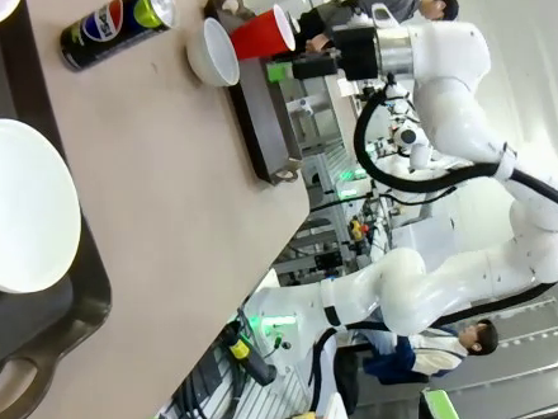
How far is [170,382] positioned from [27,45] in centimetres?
37.5

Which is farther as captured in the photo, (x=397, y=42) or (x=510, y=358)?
(x=510, y=358)

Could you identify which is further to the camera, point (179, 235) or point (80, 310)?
point (179, 235)

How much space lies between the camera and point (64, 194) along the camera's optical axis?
322 millimetres

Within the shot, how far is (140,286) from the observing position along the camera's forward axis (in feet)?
1.57

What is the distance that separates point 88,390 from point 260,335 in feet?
2.41

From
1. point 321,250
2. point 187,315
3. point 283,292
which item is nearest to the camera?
point 187,315

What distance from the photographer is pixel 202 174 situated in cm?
67.6

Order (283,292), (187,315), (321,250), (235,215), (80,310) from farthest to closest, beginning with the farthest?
(321,250), (283,292), (235,215), (187,315), (80,310)

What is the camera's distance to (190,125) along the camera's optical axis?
2.200ft

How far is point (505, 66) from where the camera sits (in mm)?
4318

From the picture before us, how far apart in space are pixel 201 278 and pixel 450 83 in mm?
446

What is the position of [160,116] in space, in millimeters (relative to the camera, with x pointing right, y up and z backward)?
(-158, 126, -594)

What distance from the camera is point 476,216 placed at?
13.248ft

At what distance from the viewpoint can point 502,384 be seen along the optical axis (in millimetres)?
4075

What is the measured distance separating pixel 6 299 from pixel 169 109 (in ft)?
1.25

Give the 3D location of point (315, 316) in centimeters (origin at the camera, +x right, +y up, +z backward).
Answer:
(8.9, -26.0, -109.6)

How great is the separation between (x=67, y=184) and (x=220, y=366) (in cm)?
65.8

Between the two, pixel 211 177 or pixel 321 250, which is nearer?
pixel 211 177

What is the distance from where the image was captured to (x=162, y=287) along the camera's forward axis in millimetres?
512

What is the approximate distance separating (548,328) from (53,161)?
5213 mm

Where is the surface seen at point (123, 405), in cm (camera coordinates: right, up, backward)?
(-14.9, -18.7, -39.7)

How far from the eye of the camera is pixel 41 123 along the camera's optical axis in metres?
0.35
